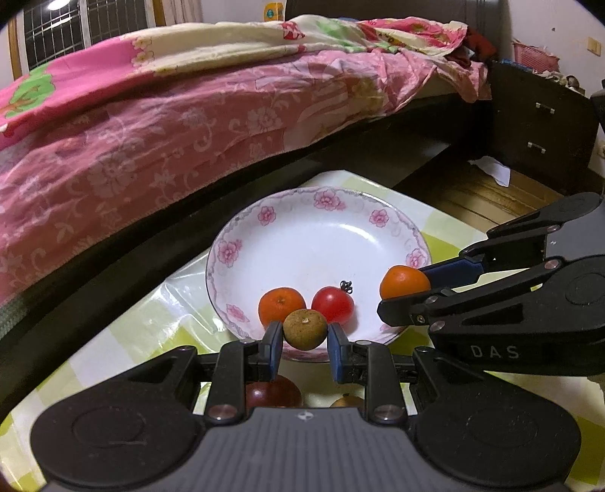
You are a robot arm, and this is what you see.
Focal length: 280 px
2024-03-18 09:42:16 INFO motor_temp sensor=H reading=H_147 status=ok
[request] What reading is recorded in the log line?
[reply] The recorded reading is H_147.
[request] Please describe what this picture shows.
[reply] Two black grippers hold small round fruits near a floral-rimmed dish on a checked cloth, beside a bed with pink floral covers.
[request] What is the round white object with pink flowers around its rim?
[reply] A plate
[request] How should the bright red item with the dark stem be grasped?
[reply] Gently, to avoid crushing it
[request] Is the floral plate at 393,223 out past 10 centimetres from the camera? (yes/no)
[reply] yes
